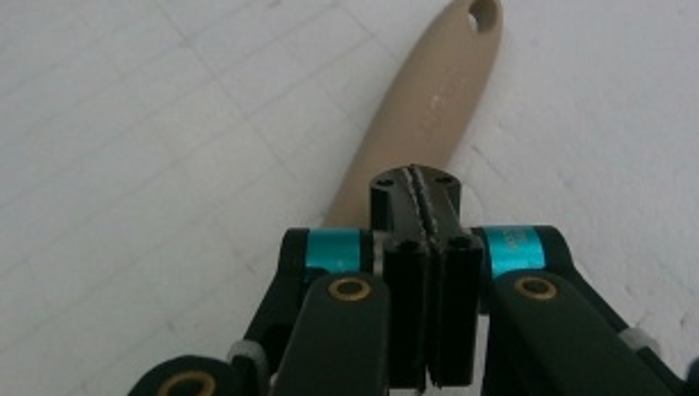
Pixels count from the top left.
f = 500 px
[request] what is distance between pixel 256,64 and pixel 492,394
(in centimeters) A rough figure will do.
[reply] 12 centimeters
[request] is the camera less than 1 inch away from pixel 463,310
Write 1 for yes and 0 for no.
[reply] 0
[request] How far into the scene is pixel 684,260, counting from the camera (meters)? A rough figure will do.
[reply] 0.12 meters
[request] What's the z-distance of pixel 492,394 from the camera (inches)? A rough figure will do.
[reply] 3 inches
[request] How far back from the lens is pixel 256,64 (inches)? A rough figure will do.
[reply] 6 inches
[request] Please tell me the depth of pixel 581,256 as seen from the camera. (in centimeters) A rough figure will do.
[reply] 12 centimeters
